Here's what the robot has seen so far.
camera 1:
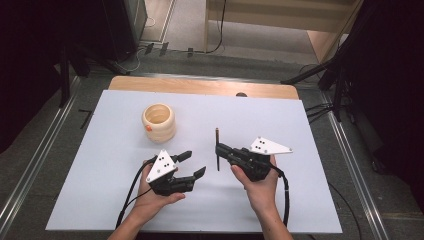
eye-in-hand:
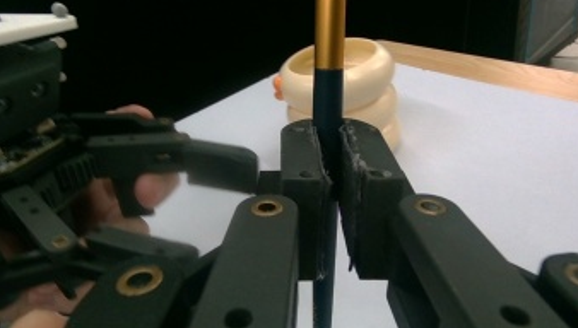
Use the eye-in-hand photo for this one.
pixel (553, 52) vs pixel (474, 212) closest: pixel (474, 212)
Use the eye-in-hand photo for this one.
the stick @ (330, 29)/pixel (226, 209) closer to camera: the stick @ (330, 29)
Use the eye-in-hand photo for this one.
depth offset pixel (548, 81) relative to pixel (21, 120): 9.5 inches
